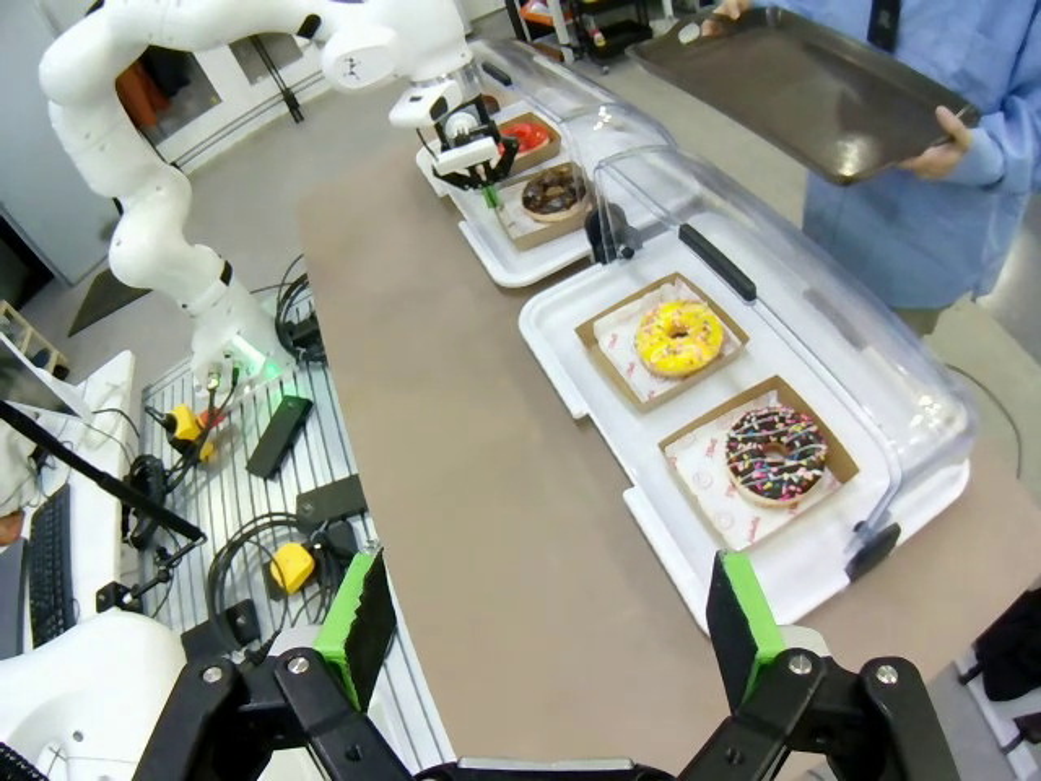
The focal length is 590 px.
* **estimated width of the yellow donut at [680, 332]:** 9 cm
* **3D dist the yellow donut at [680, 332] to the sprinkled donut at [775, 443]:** 17 cm
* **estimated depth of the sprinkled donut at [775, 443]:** 50 cm
